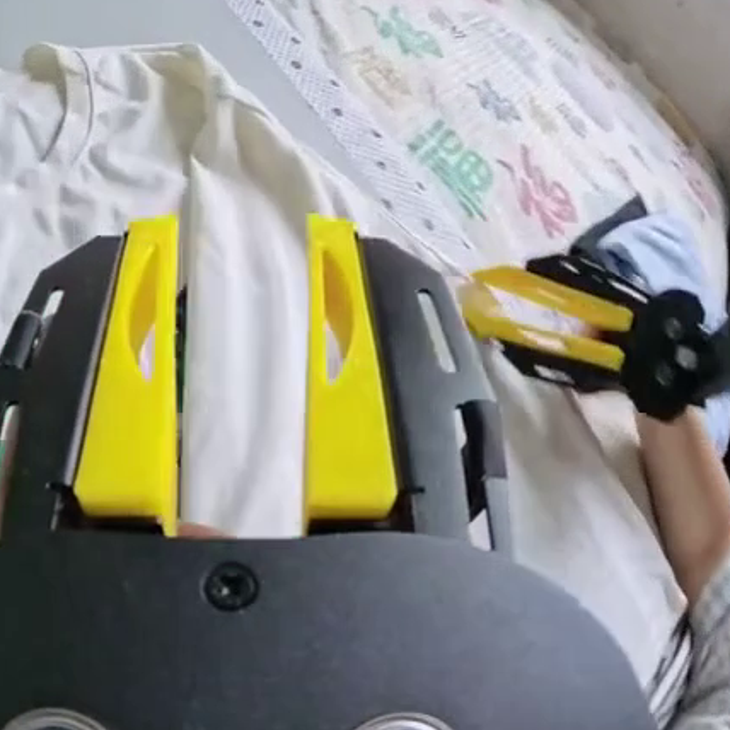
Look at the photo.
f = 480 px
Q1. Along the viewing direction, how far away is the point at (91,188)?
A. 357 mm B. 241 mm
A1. A.

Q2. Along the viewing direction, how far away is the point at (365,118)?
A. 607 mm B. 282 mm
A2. A.

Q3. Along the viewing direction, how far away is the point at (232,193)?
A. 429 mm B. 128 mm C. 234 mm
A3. A.

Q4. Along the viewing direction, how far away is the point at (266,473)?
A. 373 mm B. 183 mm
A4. A.

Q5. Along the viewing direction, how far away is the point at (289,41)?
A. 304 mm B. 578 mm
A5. B.

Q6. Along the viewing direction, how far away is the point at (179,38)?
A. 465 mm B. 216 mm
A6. A.

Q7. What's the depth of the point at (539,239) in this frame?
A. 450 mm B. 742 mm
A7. B.

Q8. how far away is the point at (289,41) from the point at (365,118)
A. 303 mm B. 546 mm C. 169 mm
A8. C.

